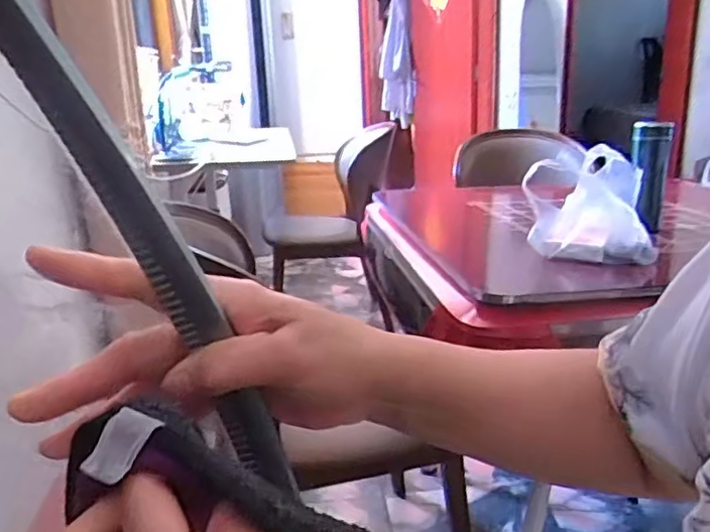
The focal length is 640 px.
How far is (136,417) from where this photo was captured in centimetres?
25.0

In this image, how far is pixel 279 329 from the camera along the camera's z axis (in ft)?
0.958

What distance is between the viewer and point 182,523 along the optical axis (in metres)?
0.235

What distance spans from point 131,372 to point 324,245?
8.006ft

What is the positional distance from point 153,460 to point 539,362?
244mm

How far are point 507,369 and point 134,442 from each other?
0.717 ft

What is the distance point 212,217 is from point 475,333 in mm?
678

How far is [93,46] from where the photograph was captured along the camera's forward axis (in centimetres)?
193.8

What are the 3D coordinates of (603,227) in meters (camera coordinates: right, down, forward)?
(0.430, -0.067, 1.099)

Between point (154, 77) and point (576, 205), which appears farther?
point (154, 77)

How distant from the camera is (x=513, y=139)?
2196 mm

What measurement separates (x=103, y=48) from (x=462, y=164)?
48.14 inches

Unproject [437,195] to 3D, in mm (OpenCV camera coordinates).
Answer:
(233, -198, 1801)

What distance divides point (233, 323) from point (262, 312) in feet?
0.047

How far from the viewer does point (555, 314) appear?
87.8 cm

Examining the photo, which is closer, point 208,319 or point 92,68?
point 208,319

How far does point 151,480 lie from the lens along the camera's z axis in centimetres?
24.2

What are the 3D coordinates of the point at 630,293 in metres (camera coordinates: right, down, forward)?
(0.389, 0.039, 0.897)

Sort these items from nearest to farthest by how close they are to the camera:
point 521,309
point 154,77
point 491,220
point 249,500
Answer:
point 249,500
point 521,309
point 491,220
point 154,77

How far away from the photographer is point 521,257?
104.8cm

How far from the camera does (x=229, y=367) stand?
0.282 meters

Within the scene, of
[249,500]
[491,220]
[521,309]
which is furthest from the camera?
[491,220]

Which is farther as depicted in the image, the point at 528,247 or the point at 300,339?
the point at 528,247
